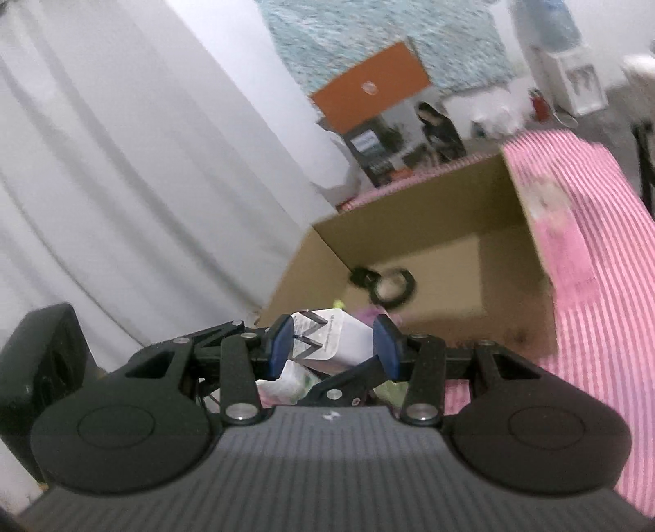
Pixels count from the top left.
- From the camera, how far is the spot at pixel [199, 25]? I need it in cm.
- 118 cm
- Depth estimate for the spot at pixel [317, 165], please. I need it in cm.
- 168 cm
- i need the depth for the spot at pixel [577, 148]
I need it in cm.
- 36 cm
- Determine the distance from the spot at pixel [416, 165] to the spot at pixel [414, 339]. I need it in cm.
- 125 cm
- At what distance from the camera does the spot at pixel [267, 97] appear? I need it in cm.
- 150 cm
